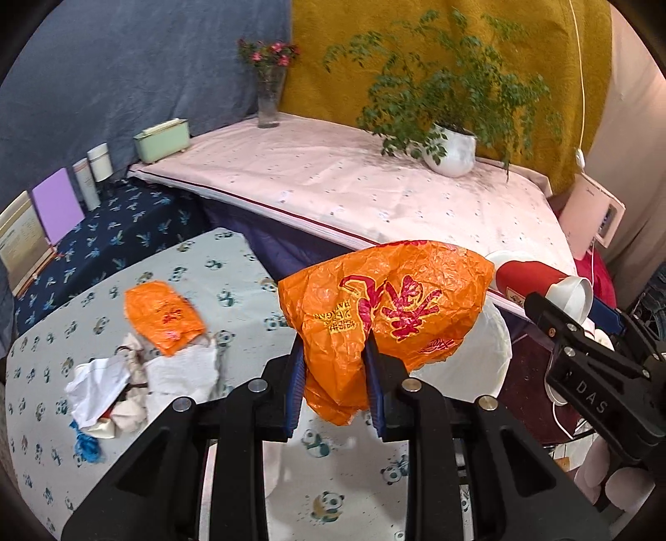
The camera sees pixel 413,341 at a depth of 13 centimeters.
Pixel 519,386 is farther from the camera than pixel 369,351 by 41 centimeters.
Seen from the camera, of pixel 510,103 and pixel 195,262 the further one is pixel 510,103.
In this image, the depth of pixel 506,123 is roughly 48 centimeters.
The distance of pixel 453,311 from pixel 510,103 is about 71 centimeters.
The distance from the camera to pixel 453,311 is 13 centimeters.
